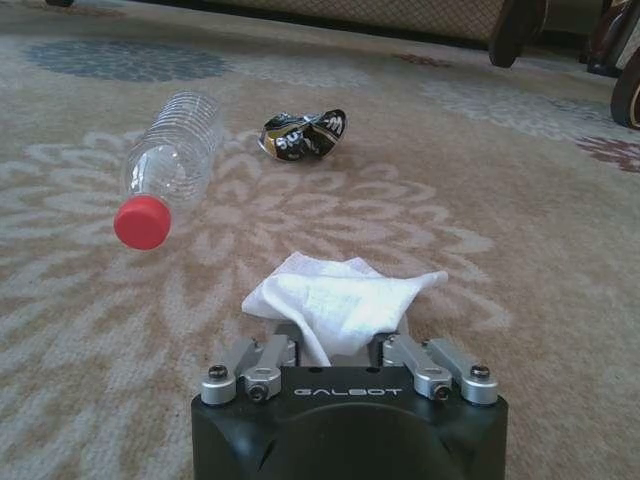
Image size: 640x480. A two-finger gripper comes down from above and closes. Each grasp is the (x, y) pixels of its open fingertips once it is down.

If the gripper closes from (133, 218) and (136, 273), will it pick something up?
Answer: Yes

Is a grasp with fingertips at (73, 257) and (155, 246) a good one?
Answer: No

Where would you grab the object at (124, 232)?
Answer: [[103, 239], [193, 245]]

